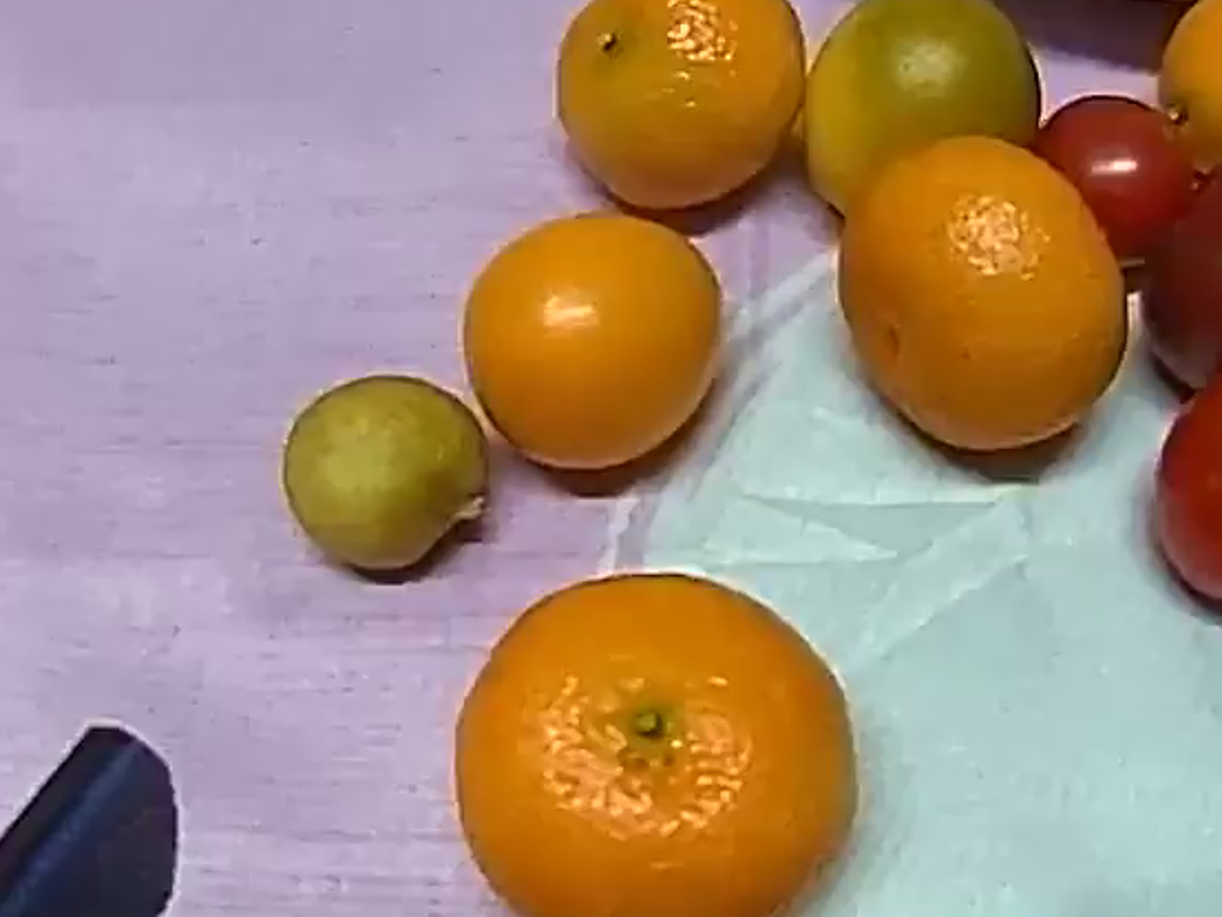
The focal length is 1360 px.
> Would the small yellow-green round fruit located at 383,467 be narrow enough to fit between fingers spread 1.8 cm apart?
nope
> Must the small yellow-green round fruit located at 383,467 go left or right to be in the horizontal centre of the picture?
right
